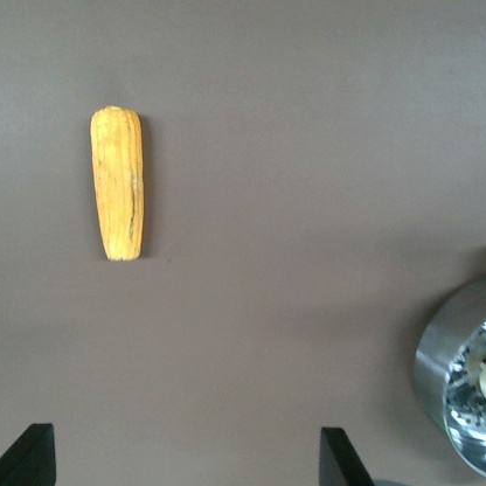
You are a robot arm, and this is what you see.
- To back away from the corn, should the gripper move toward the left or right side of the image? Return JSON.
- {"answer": "right"}
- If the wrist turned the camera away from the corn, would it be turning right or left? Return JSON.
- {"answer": "right"}
